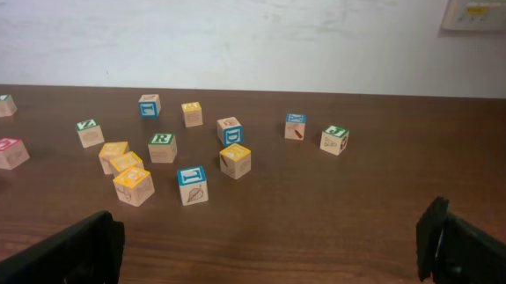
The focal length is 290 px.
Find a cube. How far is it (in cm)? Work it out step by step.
Position in the image: (6, 151)
Edges: (0, 139), (13, 167)
Size in pixels = √((13 - 0)² + (167 - 139)²) = 31 px
Actual size ≈ 4.2 cm
Distance from the camera = focal length · actual size / size in pixels = 290 · 4.2 / 31 = 39.3 cm
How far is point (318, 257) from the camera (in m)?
0.273
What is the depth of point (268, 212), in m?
0.323
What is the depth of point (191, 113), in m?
0.480
